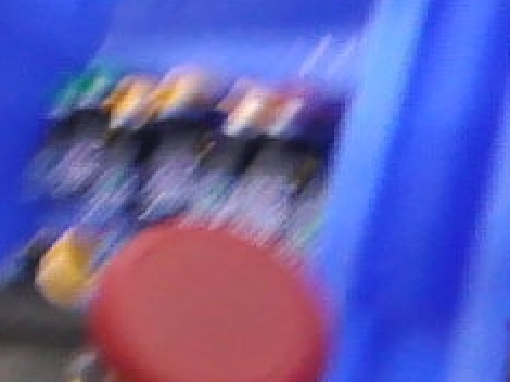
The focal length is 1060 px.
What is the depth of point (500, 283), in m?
0.226
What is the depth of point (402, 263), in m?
0.277
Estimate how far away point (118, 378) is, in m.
0.151
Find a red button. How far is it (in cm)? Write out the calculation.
Location: (209, 324)
Edges: (91, 304), (327, 352)
Size in pixels = √((327 - 91)² + (352 - 304)²) = 241 px
True size ≈ 3.5 cm
Distance from the camera = focal length · true size / size in pixels = 1060 · 3.5 / 241 = 15.4 cm
